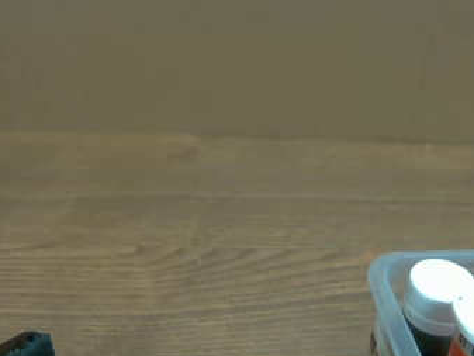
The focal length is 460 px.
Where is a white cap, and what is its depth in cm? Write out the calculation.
Location: (439, 276)
Edge pixels: (421, 330), (447, 260)
Span in pixels = √((447 - 421)² + (330 - 260)²) = 75 px
True span ≈ 3.4 cm
Depth = focal length · true span / span in pixels = 460 · 3.4 / 75 = 20.9 cm
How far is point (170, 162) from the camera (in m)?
0.543
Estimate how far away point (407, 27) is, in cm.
55.8
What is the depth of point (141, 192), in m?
0.480
